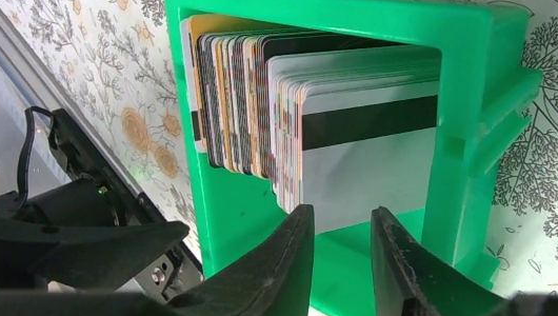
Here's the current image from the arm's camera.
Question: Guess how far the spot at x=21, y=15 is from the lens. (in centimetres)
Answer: Around 46.0 centimetres.

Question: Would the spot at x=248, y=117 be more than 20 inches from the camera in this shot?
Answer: No.

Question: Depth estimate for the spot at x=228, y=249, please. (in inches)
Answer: Its depth is about 8.9 inches.

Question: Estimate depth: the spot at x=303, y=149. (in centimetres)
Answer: Somewhere near 13.7 centimetres.

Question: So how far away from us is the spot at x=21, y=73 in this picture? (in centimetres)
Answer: Maybe 51.1 centimetres.

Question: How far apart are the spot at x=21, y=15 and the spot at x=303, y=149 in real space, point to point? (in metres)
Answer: Estimated: 0.426 metres.

